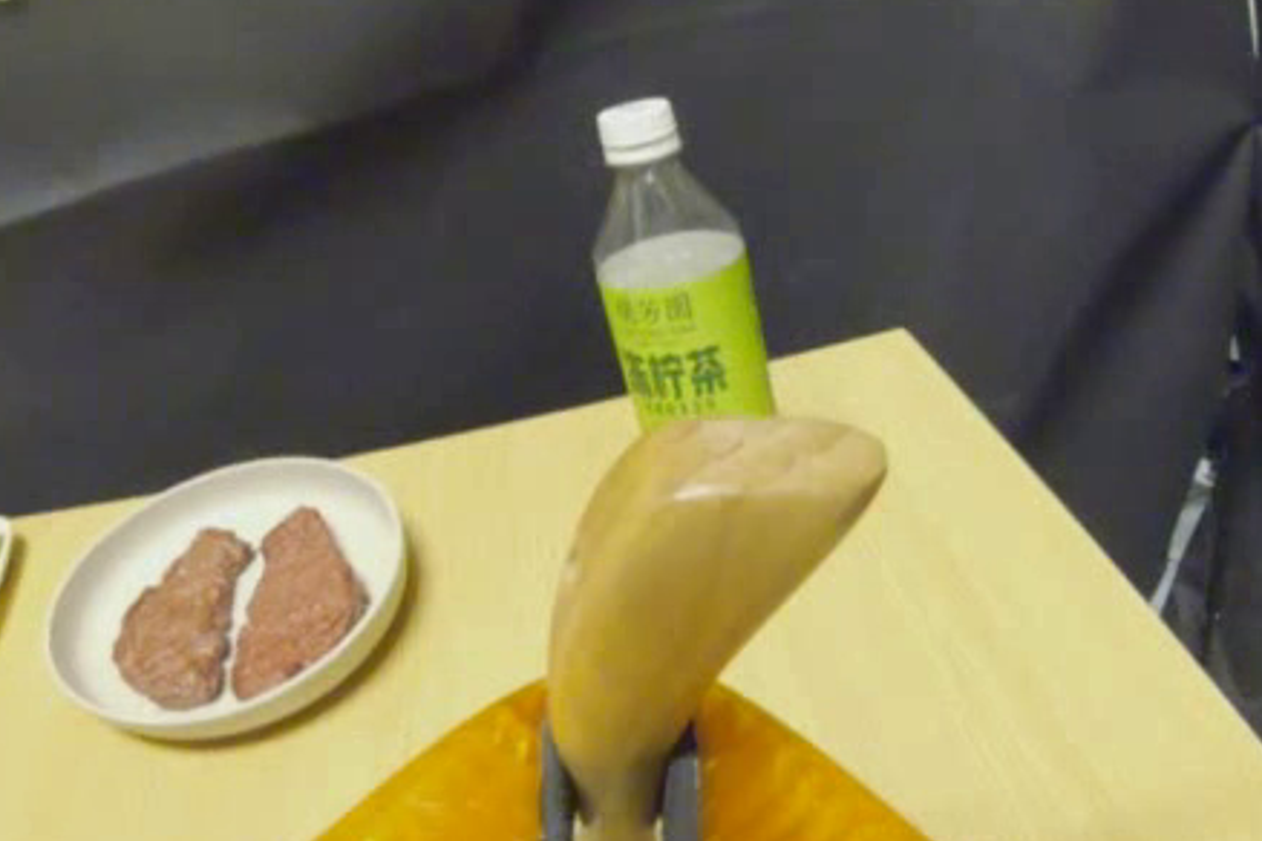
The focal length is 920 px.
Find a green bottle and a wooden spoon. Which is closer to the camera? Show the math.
Green bottle: at (675, 280), depth ≈ 35.0 cm
Wooden spoon: at (727, 502), depth ≈ 9.8 cm
Compare the depths: 9.8 < 35.0
Answer: wooden spoon
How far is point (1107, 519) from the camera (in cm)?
79.5
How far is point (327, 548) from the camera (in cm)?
43.6
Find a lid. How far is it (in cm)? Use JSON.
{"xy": [638, 122], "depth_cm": 34.5}
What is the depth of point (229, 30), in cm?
55.8
